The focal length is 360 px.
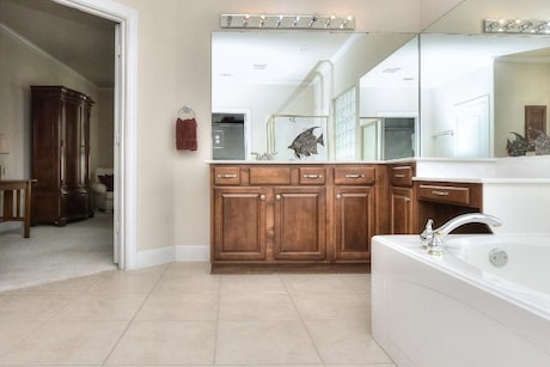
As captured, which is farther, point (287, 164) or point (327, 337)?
point (287, 164)

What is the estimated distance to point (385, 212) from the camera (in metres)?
3.07

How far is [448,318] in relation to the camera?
124 centimetres

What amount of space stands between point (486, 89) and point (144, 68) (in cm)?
261

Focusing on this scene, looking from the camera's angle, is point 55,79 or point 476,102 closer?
point 476,102

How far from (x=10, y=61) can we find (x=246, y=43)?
3708 mm

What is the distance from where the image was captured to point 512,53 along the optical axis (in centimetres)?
235

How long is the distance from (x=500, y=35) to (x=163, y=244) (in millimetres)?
2987

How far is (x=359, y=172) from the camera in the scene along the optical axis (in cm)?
305

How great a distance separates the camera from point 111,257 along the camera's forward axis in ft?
10.7

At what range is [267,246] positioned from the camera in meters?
2.94

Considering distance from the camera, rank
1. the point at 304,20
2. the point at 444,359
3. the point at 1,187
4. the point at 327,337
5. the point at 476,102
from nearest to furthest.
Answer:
1. the point at 444,359
2. the point at 327,337
3. the point at 476,102
4. the point at 304,20
5. the point at 1,187

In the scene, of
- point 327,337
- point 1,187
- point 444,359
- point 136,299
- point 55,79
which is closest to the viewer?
point 444,359

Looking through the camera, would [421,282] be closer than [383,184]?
Yes

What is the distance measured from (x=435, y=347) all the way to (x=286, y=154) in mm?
2310

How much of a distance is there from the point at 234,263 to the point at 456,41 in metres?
2.48

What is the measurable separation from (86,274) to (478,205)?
2.75m

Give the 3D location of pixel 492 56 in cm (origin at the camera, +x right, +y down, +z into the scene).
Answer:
(142, -84, 251)

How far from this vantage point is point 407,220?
2.80 m

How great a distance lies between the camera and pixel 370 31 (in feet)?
11.4

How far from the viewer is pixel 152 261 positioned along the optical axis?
308 cm

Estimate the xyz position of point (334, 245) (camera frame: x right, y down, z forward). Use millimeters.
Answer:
(468, 504, 3007)

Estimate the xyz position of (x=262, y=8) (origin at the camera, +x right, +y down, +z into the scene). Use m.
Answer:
(-0.13, -1.65, 3.34)
